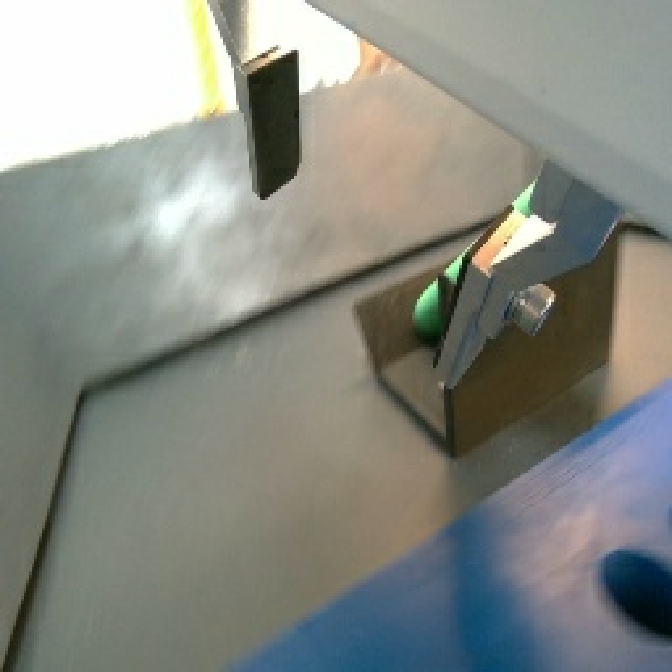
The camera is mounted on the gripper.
how far away is point (416, 523) from the camera in this shot
I need it in mm.
186
how far away is point (114, 177) from the camera in this shot
I need it in mm.
412
how far away is point (148, 318) from the camera in this shot
I need it in mm.
371
how far away is point (158, 232) from the camera in this shot
I need it in mm.
400
